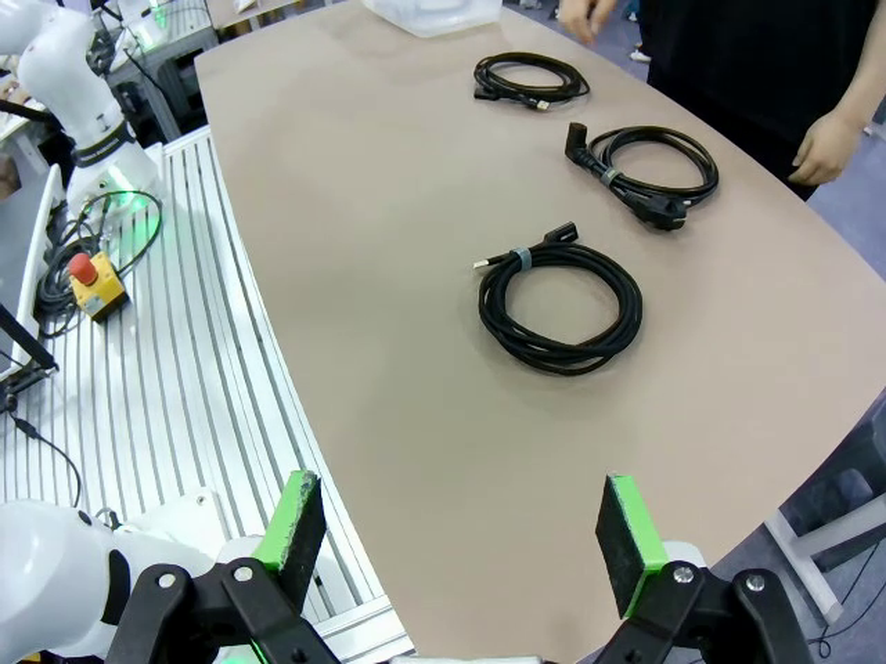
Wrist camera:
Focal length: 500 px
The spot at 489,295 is 1.6cm above the table.
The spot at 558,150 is 0.0cm above the table.
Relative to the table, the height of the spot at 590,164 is 1.6cm.
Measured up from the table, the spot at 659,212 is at 2.8cm.
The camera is 34.2cm above the table.
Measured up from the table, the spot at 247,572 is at 24.7cm.
